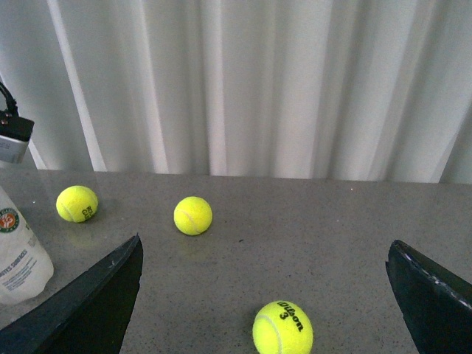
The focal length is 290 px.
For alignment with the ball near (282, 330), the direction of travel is right.
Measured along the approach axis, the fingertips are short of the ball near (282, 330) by 110 millimeters.
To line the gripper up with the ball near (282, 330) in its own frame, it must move 218 millimeters down.
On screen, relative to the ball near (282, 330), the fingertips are higher.
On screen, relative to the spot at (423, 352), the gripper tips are higher.
